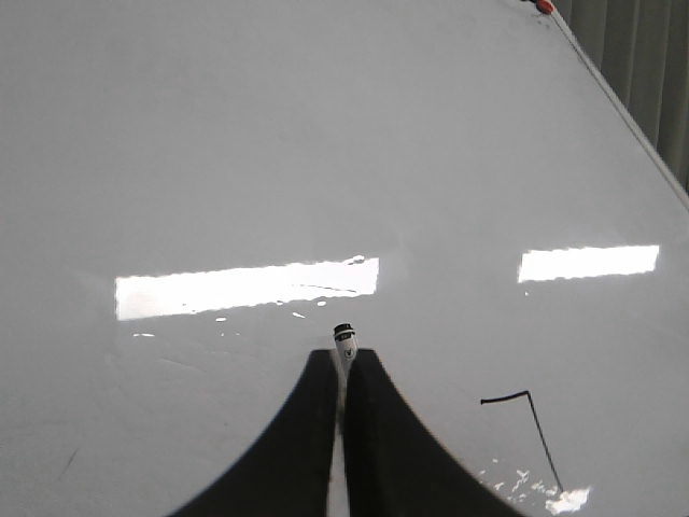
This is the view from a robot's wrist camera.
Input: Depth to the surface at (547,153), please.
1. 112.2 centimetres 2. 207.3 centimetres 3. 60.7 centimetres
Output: 3. 60.7 centimetres
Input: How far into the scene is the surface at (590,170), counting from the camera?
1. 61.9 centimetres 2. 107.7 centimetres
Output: 1. 61.9 centimetres
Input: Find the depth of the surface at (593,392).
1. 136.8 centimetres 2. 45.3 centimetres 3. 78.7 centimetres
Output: 2. 45.3 centimetres
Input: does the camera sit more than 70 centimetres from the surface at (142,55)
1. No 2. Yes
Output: 1. No
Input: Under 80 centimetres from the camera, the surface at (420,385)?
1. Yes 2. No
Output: 1. Yes
